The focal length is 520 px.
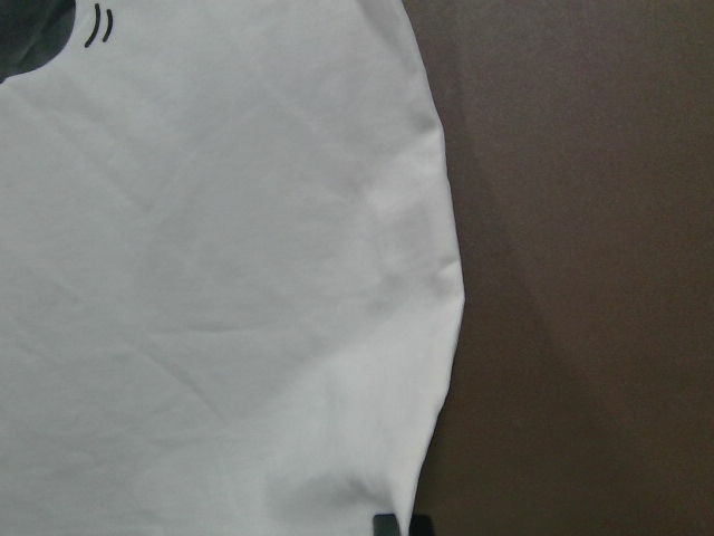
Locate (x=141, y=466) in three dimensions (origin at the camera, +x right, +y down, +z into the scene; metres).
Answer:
(-0.103, 0.094, 0.243)

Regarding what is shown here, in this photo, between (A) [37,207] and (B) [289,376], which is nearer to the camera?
(B) [289,376]

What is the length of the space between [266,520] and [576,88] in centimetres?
22.9

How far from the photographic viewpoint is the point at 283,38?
0.236 metres

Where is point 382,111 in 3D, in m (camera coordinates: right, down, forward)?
(0.010, -0.068, 0.226)

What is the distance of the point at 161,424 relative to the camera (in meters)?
0.242

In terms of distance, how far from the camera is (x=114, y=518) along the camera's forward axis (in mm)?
245

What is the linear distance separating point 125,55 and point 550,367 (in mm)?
242

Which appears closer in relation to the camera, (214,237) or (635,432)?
(635,432)

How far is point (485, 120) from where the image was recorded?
0.219 m

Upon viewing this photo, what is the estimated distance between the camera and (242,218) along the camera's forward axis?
9.31 inches

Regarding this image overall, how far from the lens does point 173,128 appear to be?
0.799ft

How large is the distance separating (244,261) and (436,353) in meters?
0.095

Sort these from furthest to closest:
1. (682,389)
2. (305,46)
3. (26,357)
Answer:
(26,357)
(305,46)
(682,389)

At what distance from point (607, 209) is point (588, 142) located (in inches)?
1.12

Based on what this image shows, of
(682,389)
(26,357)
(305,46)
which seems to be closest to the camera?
(682,389)

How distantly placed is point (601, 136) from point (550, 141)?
0.020 m

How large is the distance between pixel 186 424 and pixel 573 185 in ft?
0.660

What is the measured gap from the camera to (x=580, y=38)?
0.213 meters

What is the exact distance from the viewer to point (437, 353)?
0.217 meters

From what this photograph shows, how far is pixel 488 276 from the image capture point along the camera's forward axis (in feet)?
0.713

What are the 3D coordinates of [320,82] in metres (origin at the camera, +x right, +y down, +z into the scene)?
(-0.017, -0.083, 0.232)
